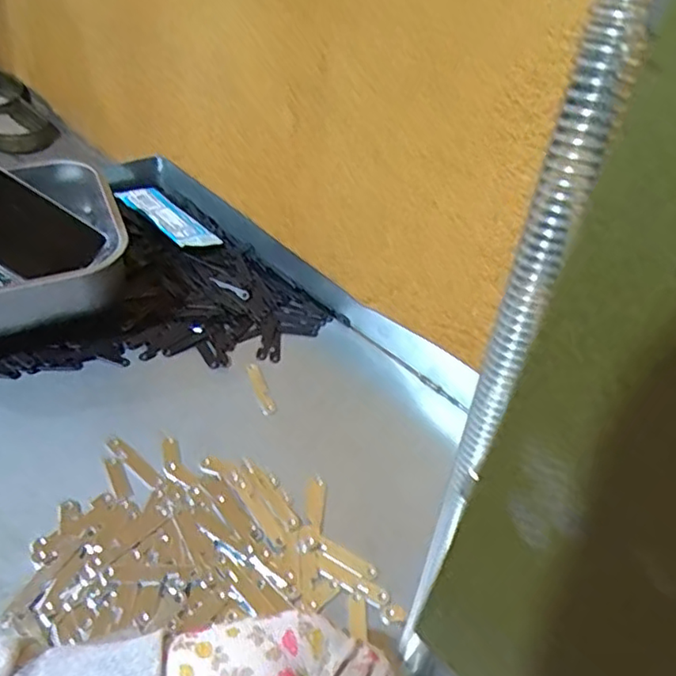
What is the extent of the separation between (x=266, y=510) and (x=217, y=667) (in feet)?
0.505

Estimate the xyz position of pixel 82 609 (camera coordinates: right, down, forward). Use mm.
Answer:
(-138, 147, 339)

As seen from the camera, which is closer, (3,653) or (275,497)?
(3,653)

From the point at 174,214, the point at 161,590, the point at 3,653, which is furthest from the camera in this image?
the point at 174,214

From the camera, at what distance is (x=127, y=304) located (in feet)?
1.670

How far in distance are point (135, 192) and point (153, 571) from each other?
0.409 m

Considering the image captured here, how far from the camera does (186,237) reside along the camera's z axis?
0.583m

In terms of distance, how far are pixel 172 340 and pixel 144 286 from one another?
52mm

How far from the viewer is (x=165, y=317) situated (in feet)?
1.698

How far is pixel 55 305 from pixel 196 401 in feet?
0.425

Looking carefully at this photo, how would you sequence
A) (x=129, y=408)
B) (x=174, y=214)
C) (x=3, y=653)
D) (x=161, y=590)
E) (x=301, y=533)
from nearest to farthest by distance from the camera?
(x=3, y=653) → (x=161, y=590) → (x=301, y=533) → (x=129, y=408) → (x=174, y=214)

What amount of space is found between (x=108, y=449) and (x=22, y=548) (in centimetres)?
7.7

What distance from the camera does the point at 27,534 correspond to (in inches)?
14.13

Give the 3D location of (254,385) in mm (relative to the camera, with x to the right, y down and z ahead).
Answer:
(-64, 36, 483)

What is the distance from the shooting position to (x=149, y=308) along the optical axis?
516 millimetres

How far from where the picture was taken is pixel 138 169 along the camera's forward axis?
2.213 feet

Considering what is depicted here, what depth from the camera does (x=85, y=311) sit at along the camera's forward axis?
0.493 meters

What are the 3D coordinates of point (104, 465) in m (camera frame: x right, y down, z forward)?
(-0.150, 0.082, 0.404)

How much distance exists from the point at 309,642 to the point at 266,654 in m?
0.024

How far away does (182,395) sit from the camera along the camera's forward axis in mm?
467

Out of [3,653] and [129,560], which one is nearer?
[3,653]

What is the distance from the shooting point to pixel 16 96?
2305 mm

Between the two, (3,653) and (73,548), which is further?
(73,548)
